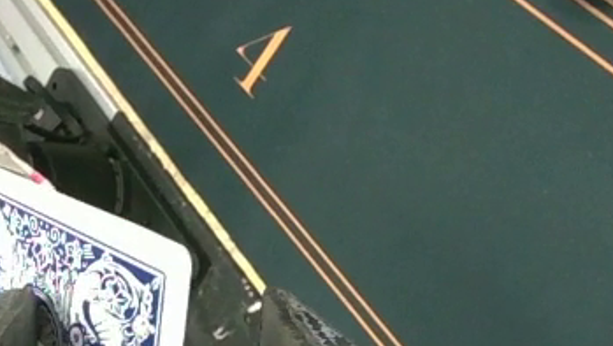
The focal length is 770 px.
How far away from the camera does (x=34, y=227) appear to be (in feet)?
0.466

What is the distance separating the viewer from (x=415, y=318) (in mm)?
371

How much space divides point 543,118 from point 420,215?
0.223ft

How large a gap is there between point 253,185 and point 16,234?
286 mm

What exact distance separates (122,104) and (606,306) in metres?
0.313

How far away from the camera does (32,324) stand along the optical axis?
5.04 inches

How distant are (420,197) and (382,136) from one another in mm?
36

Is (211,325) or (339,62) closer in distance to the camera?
(339,62)

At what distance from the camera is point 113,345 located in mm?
124

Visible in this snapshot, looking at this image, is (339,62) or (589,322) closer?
(589,322)

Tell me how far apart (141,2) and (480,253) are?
27.1cm

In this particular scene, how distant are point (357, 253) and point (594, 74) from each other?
0.432ft

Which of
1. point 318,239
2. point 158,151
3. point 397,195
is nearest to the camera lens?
point 397,195

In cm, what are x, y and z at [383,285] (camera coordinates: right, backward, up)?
(3.5, -38.2, -5.5)

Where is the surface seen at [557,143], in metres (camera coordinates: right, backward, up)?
(0.100, -0.338, 0.012)

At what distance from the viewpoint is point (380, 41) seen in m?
0.388

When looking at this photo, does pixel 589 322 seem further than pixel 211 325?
No

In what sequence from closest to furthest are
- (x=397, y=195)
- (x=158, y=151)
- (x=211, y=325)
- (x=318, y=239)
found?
(x=397, y=195)
(x=318, y=239)
(x=211, y=325)
(x=158, y=151)

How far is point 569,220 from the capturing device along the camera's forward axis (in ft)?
1.095

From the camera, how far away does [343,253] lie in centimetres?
39.6

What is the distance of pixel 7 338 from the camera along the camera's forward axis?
0.109 meters

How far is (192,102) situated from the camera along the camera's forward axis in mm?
462

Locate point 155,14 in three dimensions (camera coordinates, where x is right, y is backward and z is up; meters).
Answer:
(-0.097, -0.484, 0.101)
